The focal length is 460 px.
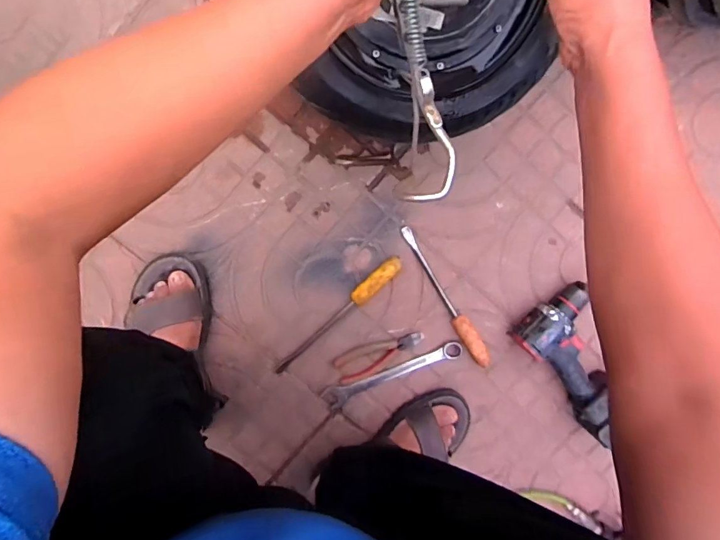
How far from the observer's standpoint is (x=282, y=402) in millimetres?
753

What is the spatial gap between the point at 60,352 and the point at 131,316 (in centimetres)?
49.5

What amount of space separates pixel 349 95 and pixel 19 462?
43.5cm

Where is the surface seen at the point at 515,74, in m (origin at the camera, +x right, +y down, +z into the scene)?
(0.172, -0.216, 0.518)

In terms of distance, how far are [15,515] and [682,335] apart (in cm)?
36.0

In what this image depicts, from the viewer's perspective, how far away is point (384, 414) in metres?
0.774

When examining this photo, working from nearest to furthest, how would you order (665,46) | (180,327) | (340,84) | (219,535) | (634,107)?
(219,535) → (634,107) → (340,84) → (180,327) → (665,46)

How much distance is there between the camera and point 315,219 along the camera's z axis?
2.308ft

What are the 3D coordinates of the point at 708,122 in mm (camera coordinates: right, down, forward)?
(554, -235, 751)

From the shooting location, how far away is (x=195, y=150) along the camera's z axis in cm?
28.0

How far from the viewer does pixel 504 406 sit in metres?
0.805

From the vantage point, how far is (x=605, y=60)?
0.314 meters

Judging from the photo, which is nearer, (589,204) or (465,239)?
(589,204)

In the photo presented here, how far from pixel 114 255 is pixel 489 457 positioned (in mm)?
718

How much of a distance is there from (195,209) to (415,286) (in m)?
0.356

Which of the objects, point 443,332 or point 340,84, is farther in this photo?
point 443,332

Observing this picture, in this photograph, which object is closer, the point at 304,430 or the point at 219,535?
the point at 219,535

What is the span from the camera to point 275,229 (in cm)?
70.3

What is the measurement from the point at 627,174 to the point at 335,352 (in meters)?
0.525

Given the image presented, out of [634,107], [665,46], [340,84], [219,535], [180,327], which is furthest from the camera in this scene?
[665,46]

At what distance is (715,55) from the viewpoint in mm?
729

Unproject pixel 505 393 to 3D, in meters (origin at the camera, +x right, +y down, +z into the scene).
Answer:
(0.248, 0.212, 0.800)

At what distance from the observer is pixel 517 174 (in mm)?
720
